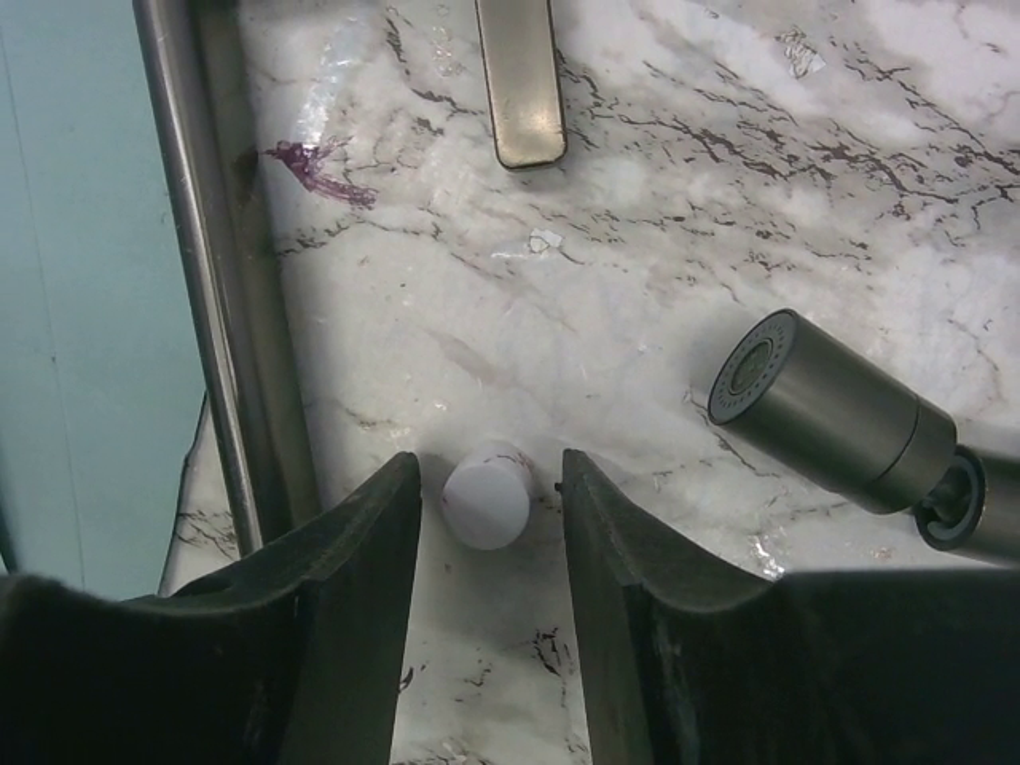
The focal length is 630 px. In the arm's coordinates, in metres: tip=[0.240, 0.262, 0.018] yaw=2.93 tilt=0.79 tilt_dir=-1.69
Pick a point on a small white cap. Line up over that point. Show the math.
Small white cap: at (486, 498)
Where the gripper would land: (490, 468)
Error right in the picture ≈ 0.001 m
Error up in the picture ≈ -0.003 m
Picture right, in the arm's axes = (cos(yaw), sin(yaw)) = (cos(2.93), sin(2.93)) = (-0.978, 0.210)
Picture up, in the arm's axes = (-sin(yaw), cos(yaw)) = (-0.210, -0.978)
Move = error right · picture right + error up · picture up = 0.001 · (-0.978, 0.210) + (-0.003) · (-0.210, -0.978) = (0.000, 0.003) m
Goal = tip + move = (0.240, 0.262) + (0.000, 0.003) = (0.240, 0.265) m
Distance to move = √(0.000² + 0.003²) = 0.003 m
Lined up before the move (within 0.02 m)? 0.003 < 0.02, so yes
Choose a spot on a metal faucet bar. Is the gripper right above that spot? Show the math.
Metal faucet bar: at (209, 270)
Where the gripper would land: (490, 468)
Error right in the picture ≈ -0.056 m
Error up in the picture ≈ 0.046 m
Picture right, in the arm's axes = (cos(yaw), sin(yaw)) = (cos(2.93), sin(2.93)) = (-0.978, 0.210)
Picture up, in the arm's axes = (-sin(yaw), cos(yaw)) = (-0.210, -0.978)
Move = error right · picture right + error up · picture up = -0.056 · (-0.978, 0.210) + 0.046 · (-0.210, -0.978) = (0.045, -0.057) m
Goal = tip + move = (0.240, 0.262) + (0.045, -0.057) = (0.285, 0.205) m
Distance to move = √(0.045² + (-0.057)²) = 0.073 m
Lined up (within 0.02 m)? 0.073 ≥ 0.02, so no
